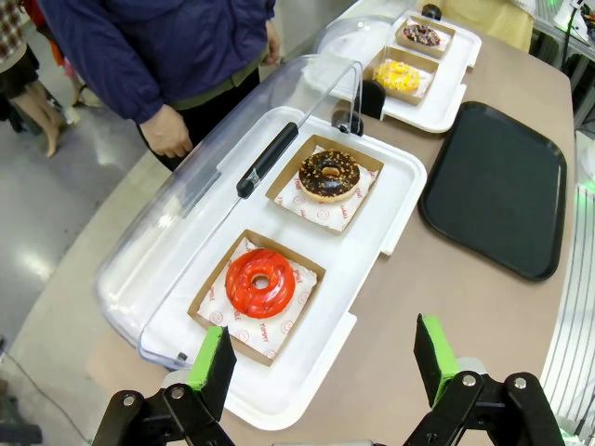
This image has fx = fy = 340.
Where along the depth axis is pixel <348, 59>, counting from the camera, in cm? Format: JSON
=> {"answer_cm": 41.9}
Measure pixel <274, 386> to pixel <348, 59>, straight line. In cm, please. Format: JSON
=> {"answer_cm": 43.9}
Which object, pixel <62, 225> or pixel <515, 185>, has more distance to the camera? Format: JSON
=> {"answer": "pixel <62, 225>"}
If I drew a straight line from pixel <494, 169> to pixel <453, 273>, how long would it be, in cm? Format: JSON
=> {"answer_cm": 22.9}
